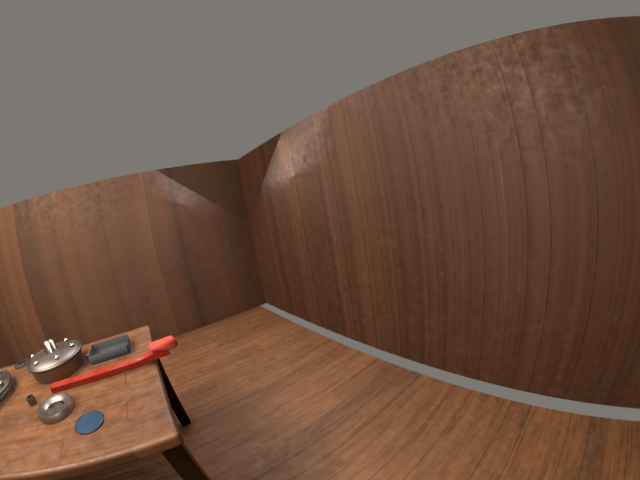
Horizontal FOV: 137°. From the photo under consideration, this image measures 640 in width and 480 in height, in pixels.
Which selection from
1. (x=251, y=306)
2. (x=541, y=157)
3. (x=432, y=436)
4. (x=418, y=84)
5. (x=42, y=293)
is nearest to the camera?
(x=541, y=157)

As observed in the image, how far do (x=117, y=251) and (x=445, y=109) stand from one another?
311.0 centimetres

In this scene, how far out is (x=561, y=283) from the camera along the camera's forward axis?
888mm

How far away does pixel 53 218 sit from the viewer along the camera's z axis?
177.7cm

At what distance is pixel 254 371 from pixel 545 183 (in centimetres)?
225.8

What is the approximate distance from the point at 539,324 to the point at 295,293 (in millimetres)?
2253

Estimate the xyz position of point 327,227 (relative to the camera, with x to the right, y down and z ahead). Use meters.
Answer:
(0.060, -0.099, 2.129)

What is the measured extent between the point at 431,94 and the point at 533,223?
0.840 metres

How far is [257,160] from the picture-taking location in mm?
2773

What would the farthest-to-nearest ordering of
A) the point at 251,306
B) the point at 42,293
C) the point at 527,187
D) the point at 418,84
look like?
the point at 251,306
the point at 42,293
the point at 418,84
the point at 527,187

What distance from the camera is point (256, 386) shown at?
67.52 inches

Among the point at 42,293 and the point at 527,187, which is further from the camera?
the point at 42,293

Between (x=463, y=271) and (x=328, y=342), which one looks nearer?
(x=463, y=271)

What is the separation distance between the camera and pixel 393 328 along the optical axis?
71.33 inches

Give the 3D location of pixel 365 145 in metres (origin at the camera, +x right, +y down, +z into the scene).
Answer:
(0.295, -0.612, 1.644)

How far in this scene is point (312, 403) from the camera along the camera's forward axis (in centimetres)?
147.8

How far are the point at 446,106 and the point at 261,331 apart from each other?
8.317 feet

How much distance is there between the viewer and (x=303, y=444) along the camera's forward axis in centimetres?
114.1

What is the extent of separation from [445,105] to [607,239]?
40.86 inches

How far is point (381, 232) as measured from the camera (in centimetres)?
171.8

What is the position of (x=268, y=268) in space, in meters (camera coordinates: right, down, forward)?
(-0.613, 0.339, 3.135)

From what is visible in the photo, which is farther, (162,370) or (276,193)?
(276,193)

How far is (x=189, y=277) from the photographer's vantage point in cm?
280.0
